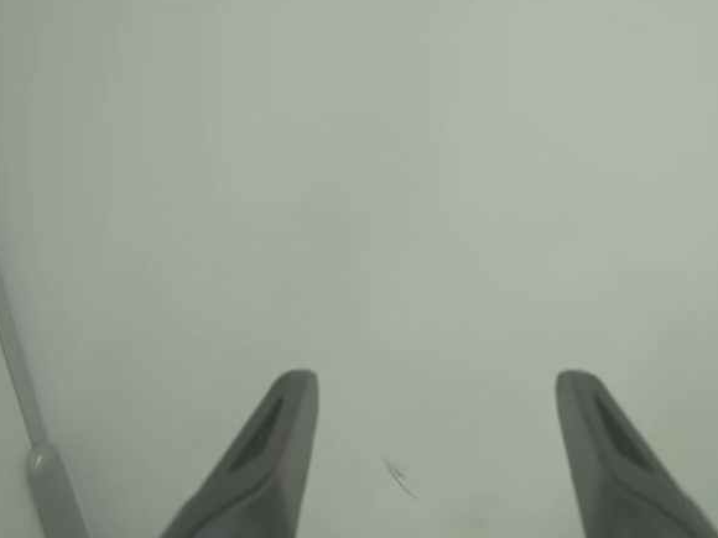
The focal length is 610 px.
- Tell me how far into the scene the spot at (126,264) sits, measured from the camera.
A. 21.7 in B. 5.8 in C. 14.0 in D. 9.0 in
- A
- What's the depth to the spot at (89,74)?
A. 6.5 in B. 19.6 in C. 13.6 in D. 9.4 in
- B
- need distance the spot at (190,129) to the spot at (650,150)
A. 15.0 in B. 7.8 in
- A
